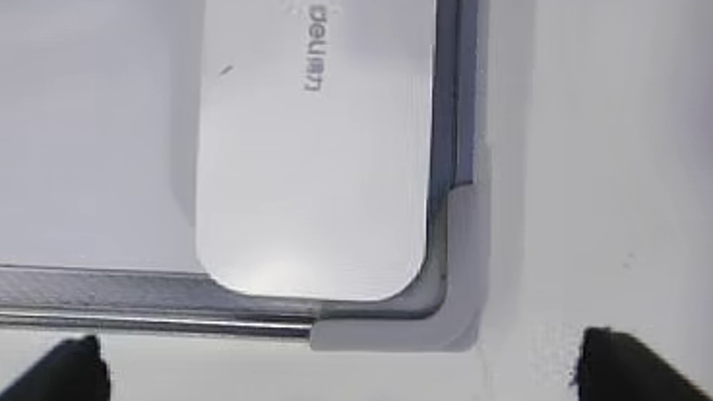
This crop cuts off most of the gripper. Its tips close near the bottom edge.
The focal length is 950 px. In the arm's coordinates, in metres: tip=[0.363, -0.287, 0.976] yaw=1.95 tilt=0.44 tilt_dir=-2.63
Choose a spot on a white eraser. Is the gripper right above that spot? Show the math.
White eraser: at (318, 59)
Spot straight below the gripper: (359, 297)
Error right in the picture ≈ -0.010 m
Error up in the picture ≈ 0.062 m
Picture right, in the arm's axes = (cos(yaw), sin(yaw)) = (cos(1.95), sin(1.95)) = (-0.370, 0.929)
Picture up, in the arm's axes = (-sin(yaw), cos(yaw)) = (-0.929, -0.370)
Move = error right × picture right + error up × picture up = -0.010 × (-0.370, 0.929) + 0.062 × (-0.929, -0.370) = (-0.054, -0.032) m
New position = tip + move = (0.363, -0.287) + (-0.054, -0.032) = (0.309, -0.319) m
Distance to move = √((-0.054)² + (-0.032)²) = 0.063 m
Lined up (within 0.02 m)? 0.063 ≥ 0.02, so no
